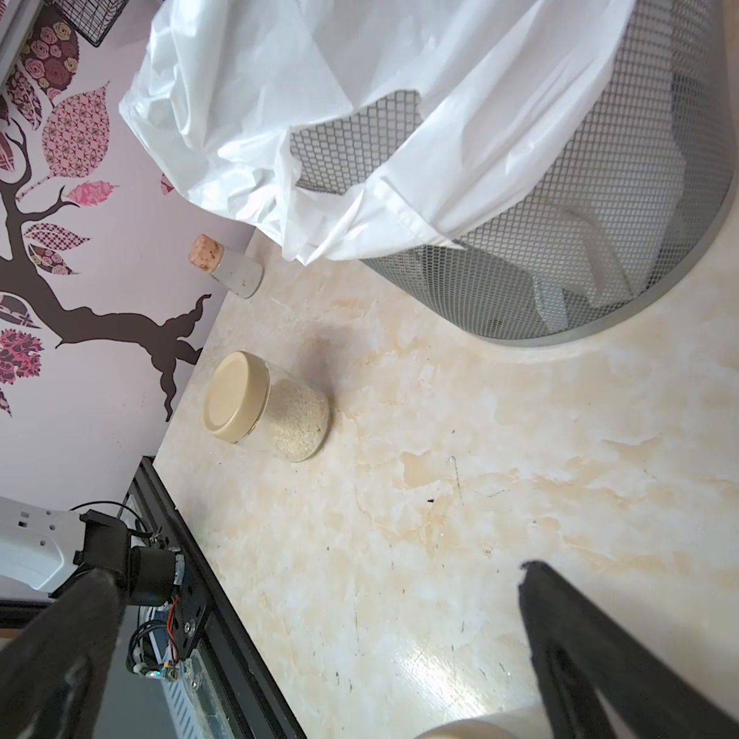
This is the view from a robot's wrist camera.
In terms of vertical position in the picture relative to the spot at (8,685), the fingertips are further up.
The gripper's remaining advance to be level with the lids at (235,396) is 26.9 centimeters.
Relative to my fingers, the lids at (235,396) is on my left.
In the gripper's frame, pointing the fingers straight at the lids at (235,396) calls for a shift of 8.1 centimeters to the left and 11.8 centimeters down.
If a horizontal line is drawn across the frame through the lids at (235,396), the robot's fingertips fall below it.
